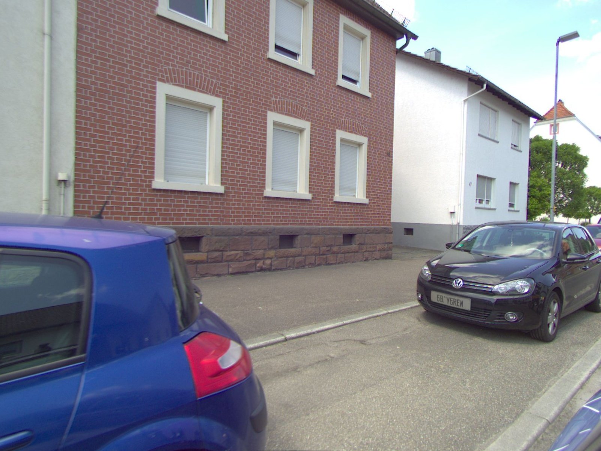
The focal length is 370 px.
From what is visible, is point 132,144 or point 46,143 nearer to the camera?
point 46,143

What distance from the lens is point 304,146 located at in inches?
360

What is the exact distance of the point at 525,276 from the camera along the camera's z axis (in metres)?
4.58

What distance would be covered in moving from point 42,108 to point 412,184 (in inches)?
566

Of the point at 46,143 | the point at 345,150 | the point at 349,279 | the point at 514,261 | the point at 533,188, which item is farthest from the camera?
the point at 533,188

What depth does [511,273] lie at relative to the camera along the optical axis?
4659 mm

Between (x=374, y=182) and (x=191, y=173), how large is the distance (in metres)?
5.78

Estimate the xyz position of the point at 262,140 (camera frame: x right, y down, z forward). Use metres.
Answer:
(-0.83, -1.80, 8.24)

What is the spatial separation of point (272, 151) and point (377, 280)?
357 cm

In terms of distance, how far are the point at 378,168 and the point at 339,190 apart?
1.84 metres

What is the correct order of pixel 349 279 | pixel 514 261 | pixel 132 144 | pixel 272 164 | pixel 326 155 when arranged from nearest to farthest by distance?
pixel 514 261
pixel 132 144
pixel 349 279
pixel 272 164
pixel 326 155

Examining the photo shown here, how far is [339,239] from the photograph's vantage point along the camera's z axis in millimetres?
10034

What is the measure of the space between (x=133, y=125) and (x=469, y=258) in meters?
5.78

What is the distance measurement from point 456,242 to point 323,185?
4155 millimetres

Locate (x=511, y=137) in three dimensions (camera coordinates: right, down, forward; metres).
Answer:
(10.33, -4.13, 18.34)

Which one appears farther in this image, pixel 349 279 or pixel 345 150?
pixel 345 150

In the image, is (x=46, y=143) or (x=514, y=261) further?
(x=46, y=143)

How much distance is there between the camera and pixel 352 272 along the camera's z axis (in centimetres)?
872

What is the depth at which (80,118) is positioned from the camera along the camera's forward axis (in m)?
5.80

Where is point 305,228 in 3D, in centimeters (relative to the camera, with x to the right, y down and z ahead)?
(14, 8, 915)

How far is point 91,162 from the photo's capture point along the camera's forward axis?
5.93 meters

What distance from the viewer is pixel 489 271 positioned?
15.7 ft

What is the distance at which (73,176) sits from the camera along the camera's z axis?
580 centimetres
